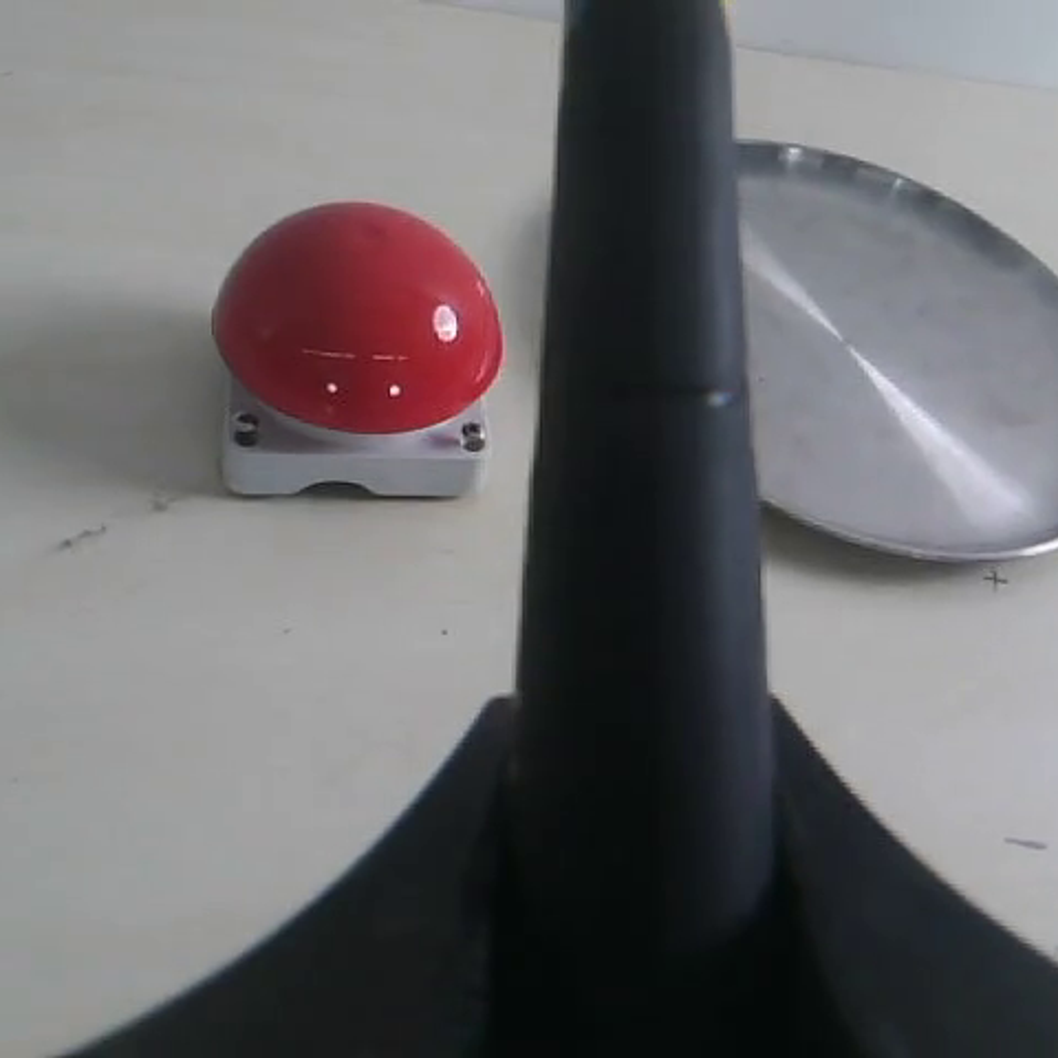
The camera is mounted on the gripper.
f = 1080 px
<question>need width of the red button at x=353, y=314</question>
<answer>8.8 centimeters</answer>
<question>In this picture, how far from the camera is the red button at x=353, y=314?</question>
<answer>33.7 centimeters</answer>
